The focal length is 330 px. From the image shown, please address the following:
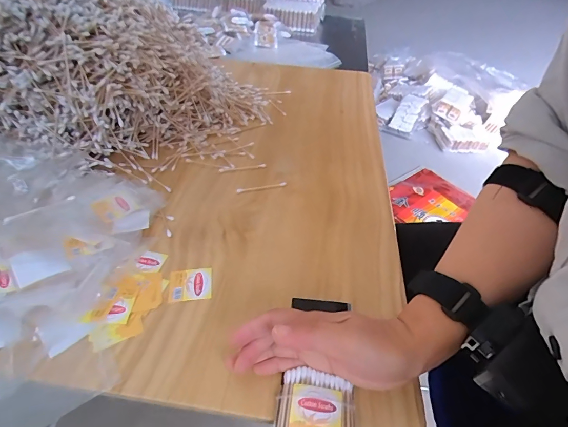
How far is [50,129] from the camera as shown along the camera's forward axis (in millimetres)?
445

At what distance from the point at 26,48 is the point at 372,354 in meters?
0.53

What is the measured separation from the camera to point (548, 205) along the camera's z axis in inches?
9.45

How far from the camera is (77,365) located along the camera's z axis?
28.6cm

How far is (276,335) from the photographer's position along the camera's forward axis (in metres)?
0.23

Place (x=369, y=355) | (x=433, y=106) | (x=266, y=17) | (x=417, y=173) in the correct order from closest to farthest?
(x=369, y=355)
(x=266, y=17)
(x=417, y=173)
(x=433, y=106)

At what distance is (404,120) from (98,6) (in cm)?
139.5

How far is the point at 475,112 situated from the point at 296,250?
179.6 centimetres

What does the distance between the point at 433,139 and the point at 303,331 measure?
1.60m

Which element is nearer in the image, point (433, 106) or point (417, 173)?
point (417, 173)

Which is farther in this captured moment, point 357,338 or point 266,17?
point 266,17

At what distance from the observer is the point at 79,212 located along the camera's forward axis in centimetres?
39.4

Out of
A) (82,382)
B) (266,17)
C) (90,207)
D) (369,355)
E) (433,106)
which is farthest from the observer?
(433,106)

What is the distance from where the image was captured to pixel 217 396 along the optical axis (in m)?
0.27

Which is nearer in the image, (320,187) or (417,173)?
(320,187)

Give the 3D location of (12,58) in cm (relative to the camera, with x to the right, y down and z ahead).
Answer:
(-34.3, -19.5, 41.4)

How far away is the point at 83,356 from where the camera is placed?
0.958 feet

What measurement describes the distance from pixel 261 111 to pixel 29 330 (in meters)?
0.49

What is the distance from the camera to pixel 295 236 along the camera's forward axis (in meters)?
0.40

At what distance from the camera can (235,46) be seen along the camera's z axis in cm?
103.7

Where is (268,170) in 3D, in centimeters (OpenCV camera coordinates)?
(-2.4, -6.5, 50.1)

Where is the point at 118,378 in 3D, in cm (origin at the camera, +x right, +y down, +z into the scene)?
(-14.0, 14.0, 27.9)

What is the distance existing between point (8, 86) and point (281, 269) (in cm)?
42.3
